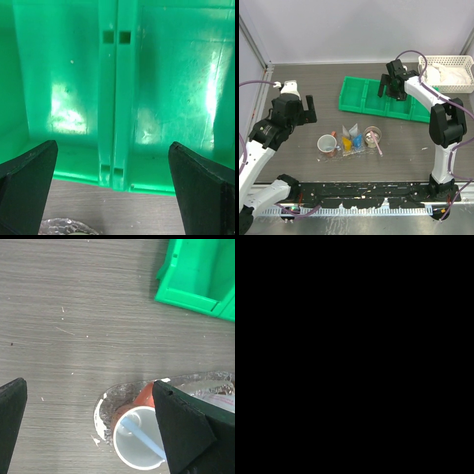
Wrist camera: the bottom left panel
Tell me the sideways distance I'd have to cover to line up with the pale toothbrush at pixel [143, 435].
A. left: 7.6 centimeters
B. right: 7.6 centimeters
B
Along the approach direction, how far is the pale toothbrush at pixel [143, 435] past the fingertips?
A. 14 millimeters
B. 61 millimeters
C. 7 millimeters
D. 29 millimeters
D
